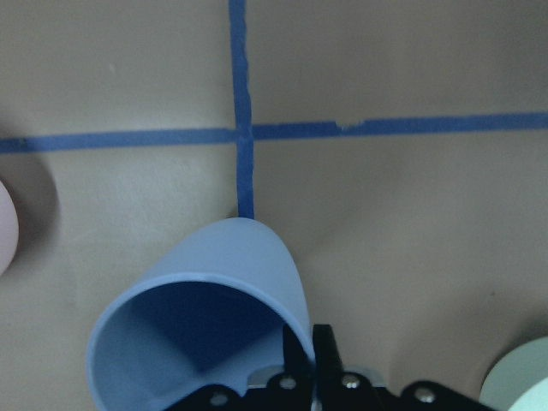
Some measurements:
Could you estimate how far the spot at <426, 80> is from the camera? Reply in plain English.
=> The distance between the lens and the spot at <426, 80> is 22.4 cm.
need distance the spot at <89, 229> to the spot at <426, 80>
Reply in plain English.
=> The spot at <426, 80> lies at a distance from the spot at <89, 229> of about 22.5 cm.
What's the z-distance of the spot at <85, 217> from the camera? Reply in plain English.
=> The spot at <85, 217> is at a depth of 25.6 cm.
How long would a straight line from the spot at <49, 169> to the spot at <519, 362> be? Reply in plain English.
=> The direct distance between the spot at <49, 169> and the spot at <519, 362> works out to 32.8 cm.
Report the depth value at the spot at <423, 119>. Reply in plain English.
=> Judging by eye, the spot at <423, 119> is 23.0 cm from the camera.
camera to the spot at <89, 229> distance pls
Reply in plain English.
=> The distance between the lens and the spot at <89, 229> is 25.8 cm.
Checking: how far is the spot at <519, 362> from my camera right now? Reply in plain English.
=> Measured from the camera, the spot at <519, 362> is 26.5 cm away.
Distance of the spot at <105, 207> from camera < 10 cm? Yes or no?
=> No.
